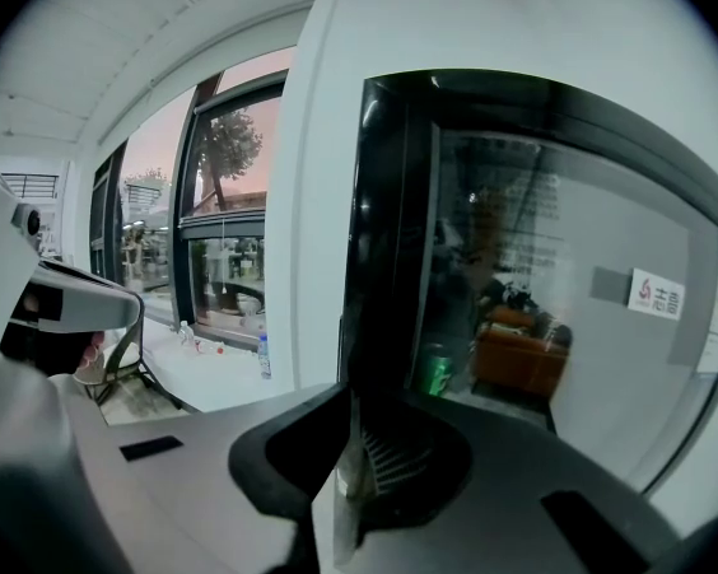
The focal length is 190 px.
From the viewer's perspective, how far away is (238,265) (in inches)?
37.12

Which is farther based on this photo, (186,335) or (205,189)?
(205,189)

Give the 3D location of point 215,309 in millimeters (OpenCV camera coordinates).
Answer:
(-911, 141, 1052)

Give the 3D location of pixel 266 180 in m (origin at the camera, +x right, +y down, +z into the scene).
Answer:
(-0.447, -0.523, 0.817)

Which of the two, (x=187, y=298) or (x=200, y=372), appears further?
(x=187, y=298)

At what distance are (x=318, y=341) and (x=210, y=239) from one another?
3.132 ft

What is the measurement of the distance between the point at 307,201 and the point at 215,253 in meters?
0.827

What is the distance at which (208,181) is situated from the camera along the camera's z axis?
0.885 m

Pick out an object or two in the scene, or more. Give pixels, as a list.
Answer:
- green can (433, 368)

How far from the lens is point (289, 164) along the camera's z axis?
1.585 ft

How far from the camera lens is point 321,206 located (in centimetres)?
50.1

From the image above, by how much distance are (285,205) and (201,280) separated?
972mm

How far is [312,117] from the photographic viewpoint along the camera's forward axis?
1.522 ft

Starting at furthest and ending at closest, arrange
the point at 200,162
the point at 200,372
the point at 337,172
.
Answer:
the point at 200,162 > the point at 200,372 > the point at 337,172

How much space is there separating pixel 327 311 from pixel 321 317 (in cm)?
3.0

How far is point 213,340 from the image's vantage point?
0.931 m

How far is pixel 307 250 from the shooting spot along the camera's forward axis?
0.530 meters

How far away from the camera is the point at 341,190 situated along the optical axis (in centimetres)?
48.1
